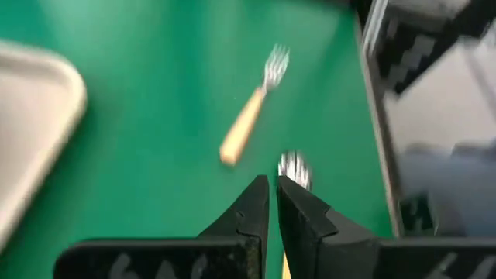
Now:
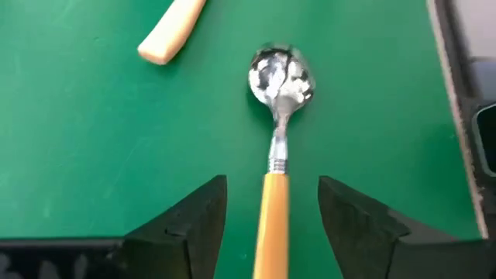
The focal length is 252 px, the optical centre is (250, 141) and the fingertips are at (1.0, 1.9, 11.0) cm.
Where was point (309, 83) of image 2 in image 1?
[308, 171]
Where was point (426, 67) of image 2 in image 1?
[372, 167]
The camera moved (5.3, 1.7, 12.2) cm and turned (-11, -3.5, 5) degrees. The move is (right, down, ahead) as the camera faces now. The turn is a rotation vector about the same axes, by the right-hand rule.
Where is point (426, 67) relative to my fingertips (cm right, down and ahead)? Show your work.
In image 1: (372, 167)
Lens distortion: small
Corrected for the turn = (372, 167) rotated by (11, 3.5, -5) degrees = (392, 107)
Shift in y = 107 - 67 = 40 px
Pixels from centre = 107 - 141 = -34 px
Depth = (focal length · move down - pixels from centre · move ahead) / shift = (252 · 1.7 - (-34) · 12.2) / 40 = (428.4 - (-414.8)) / 40 = 843.2 / 40 = 21.1 cm
Right of the camera ≈ 15.0 cm
Down from the camera ≈ -6.3 cm
Offset = (right, down, depth) - fingertips = (15.0, -6.3, 21.1) - (1.0, 1.9, 11.0) = (14.0, -8.2, 10.1) cm
If I closed now, would that point be between the fingertips? no
